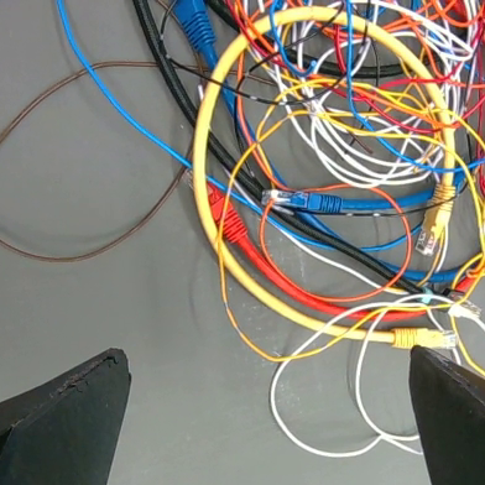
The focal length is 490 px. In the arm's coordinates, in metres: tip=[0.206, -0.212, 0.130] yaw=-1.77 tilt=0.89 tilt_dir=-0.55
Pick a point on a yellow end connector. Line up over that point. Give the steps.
Yellow end connector: pixel (437, 217)
Going straight down, the gripper lands at: (185, 324)
Gap right in the image: about 0.150 m
Gap up in the image: about 0.061 m
Image right, in the arm's axes = (cos(yaw), sin(yaw)) = (cos(-1.77), sin(-1.77)) = (-0.198, -0.980)
Image up, in the arm's axes = (-sin(yaw), cos(yaw)) = (0.980, -0.198)
Move = gap right * image right + gap up * image up = 0.150 * (-0.198, -0.980) + 0.061 * (0.980, -0.198) = (0.030, -0.159) m
Goal = tip + move = (0.206, -0.212) + (0.030, -0.159) = (0.236, -0.371) m
Length of the move = sqrt(0.030^2 + (-0.159)^2) = 0.162 m
Lined up before the move (within 0.02 m)? 0.162 >= 0.02, so no
